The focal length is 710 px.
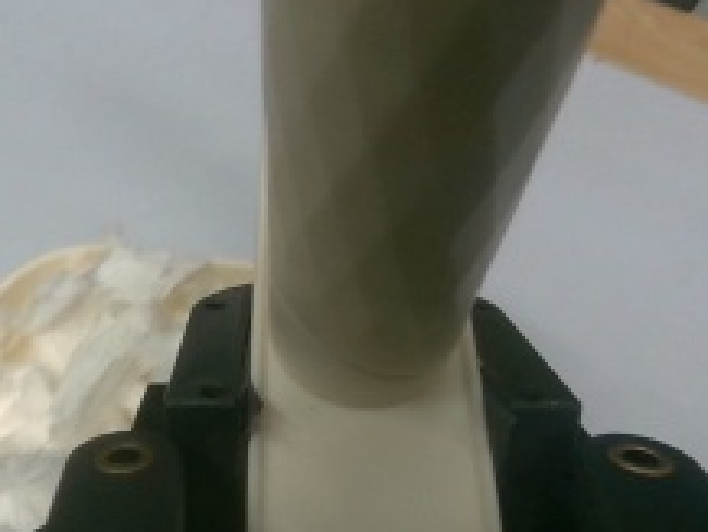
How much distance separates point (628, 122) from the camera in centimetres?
32.7

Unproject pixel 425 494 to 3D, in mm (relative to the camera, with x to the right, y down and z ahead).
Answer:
(7, 24, 75)

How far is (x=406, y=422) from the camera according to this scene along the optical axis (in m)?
0.08

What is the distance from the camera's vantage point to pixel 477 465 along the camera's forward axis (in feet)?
0.26

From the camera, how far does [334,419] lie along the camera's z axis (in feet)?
0.27

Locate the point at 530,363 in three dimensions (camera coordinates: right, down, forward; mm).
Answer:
(21, 12, 89)

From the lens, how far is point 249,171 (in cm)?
29.1

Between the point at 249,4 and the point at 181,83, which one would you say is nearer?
the point at 181,83

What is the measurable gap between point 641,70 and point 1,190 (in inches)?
12.33

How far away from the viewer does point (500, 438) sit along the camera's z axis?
0.08m

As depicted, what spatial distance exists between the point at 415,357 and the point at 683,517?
1.11 inches

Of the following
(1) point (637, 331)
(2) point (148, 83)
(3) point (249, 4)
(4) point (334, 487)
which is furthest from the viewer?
(3) point (249, 4)

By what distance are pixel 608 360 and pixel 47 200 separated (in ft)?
0.71

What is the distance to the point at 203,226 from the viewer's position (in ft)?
0.89

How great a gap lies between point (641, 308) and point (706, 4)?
1.43m

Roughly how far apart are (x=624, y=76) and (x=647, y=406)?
172mm

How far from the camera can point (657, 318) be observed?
0.866 ft

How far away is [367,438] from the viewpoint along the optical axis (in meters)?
0.08

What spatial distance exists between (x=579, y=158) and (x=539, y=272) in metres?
0.07

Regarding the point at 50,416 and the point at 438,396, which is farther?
the point at 50,416

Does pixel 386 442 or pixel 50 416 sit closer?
pixel 386 442

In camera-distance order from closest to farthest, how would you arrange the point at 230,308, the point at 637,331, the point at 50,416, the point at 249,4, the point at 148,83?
the point at 230,308
the point at 50,416
the point at 637,331
the point at 148,83
the point at 249,4

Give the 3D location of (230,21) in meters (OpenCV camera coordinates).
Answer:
(-0.062, -0.121, 0.353)
